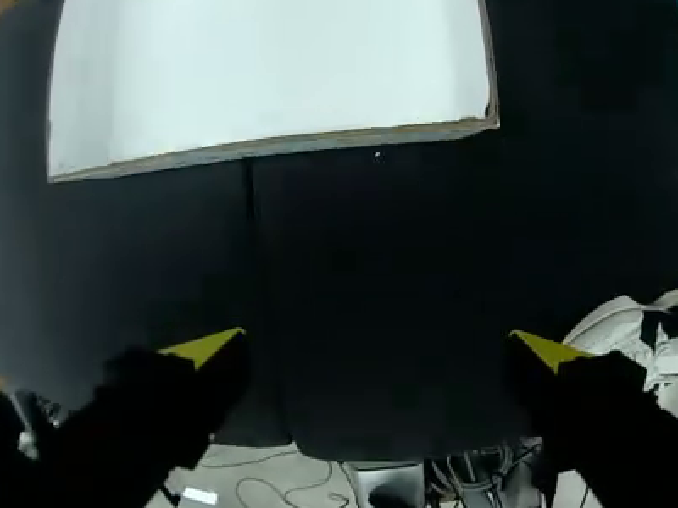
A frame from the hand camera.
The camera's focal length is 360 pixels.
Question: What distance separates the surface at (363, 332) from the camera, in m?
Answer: 0.360 meters

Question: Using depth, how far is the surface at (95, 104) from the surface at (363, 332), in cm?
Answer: 37.8 centimeters

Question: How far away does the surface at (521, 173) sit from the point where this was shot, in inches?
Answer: 12.3 inches

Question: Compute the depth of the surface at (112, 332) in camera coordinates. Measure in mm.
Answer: 385 millimeters

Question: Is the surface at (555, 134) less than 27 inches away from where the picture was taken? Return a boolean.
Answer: true

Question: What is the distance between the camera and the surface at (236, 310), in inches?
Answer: 14.3 inches

